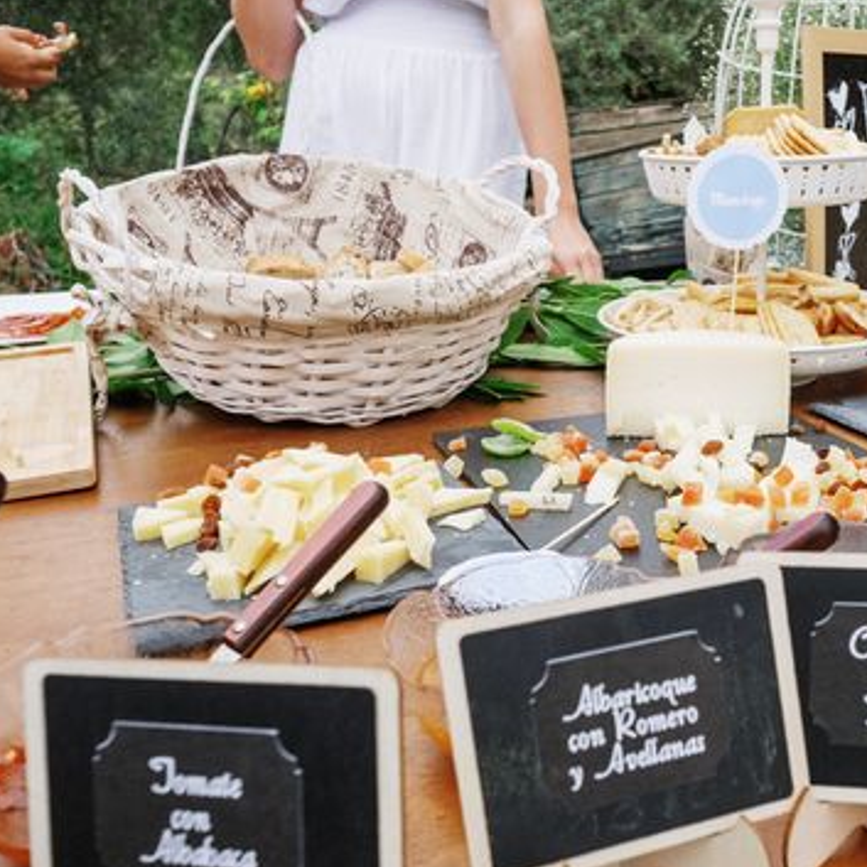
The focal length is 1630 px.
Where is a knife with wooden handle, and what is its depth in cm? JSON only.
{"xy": [303, 573], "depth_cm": 74.4}
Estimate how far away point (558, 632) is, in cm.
68.7
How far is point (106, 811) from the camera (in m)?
0.669
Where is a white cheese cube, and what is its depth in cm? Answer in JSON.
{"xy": [696, 381], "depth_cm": 120.5}
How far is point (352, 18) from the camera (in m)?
1.772
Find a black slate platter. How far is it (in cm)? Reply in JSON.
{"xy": [629, 494], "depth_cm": 110.1}
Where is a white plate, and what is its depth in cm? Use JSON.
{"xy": [819, 352], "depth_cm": 128.3}
